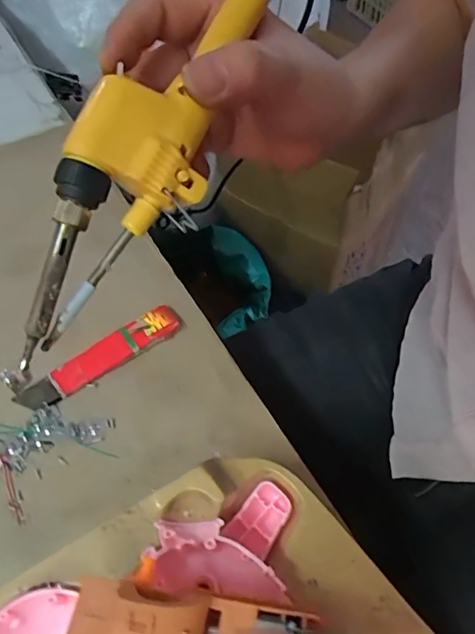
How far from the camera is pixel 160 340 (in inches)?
12.74

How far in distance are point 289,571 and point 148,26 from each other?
0.784ft

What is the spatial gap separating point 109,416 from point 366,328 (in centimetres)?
23.6

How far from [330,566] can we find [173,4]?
0.251 metres

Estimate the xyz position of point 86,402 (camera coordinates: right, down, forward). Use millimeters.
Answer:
(-91, 53, 304)

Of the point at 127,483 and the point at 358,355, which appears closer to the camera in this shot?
the point at 127,483

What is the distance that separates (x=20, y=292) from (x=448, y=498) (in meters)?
0.315

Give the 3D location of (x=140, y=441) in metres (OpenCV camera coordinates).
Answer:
(-0.056, 0.075, 0.290)

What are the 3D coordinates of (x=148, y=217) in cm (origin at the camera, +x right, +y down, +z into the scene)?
(-3.5, -3.9, 20.4)

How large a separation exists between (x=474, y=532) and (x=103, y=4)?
0.652 m

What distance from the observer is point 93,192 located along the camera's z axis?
0.195 m

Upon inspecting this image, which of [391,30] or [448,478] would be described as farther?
[391,30]

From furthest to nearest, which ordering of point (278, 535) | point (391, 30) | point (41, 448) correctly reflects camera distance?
point (391, 30) → point (41, 448) → point (278, 535)

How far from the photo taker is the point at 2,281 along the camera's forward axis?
1.183 feet

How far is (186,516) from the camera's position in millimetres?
224

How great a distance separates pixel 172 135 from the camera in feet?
0.645

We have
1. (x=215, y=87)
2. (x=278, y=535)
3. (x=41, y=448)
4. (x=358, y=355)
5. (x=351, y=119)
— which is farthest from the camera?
(x=358, y=355)

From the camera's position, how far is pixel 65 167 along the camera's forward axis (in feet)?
0.626

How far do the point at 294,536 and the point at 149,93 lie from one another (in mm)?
201

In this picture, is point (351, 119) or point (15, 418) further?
point (15, 418)

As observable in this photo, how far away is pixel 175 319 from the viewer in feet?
1.069

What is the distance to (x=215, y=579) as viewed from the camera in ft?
0.702

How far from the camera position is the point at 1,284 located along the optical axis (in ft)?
1.179
